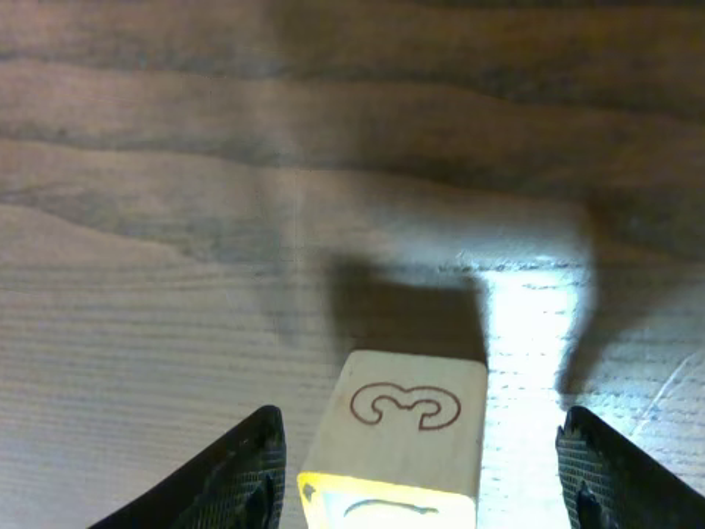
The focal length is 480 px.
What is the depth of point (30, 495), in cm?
16.9
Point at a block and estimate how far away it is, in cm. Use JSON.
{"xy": [389, 476], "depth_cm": 7.7}
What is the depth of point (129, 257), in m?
0.10
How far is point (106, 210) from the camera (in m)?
0.10
